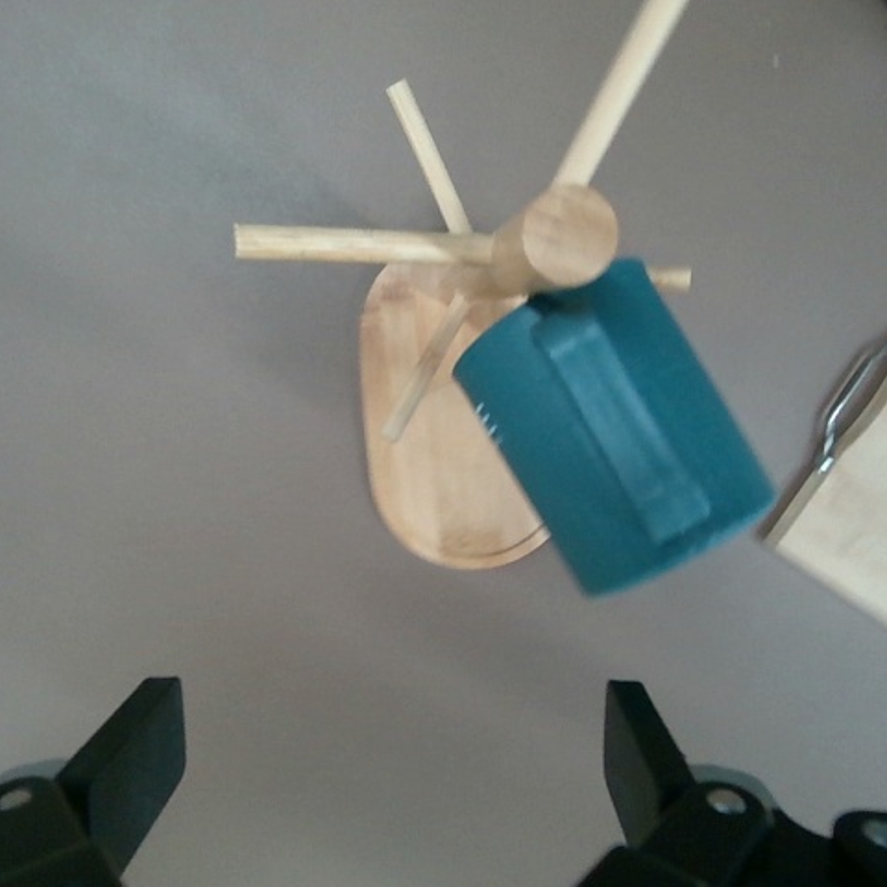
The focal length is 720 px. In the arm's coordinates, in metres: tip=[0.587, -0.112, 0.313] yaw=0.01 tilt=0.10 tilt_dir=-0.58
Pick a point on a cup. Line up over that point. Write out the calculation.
Cup: pixel (618, 435)
Where the gripper would land: (383, 480)
Error right in the picture ≈ 0.068 m
Error up in the picture ≈ 0.058 m
Picture right, in the arm's axes = (cos(yaw), sin(yaw)) = (cos(0.01), sin(0.01)) = (1.000, 0.010)
Picture up, in the arm's axes = (-sin(yaw), cos(yaw)) = (-0.010, 1.000)
Move = error right * picture right + error up * picture up = 0.068 * (1.000, 0.010) + 0.058 * (-0.010, 1.000) = (0.067, 0.059) m
New position = tip + move = (0.587, -0.112) + (0.067, 0.059) = (0.654, -0.053) m
Length of the move = sqrt(0.067^2 + 0.059^2) = 0.089 m
Lined up to begin with (within 0.02 m)? 0.089 >= 0.02, so no
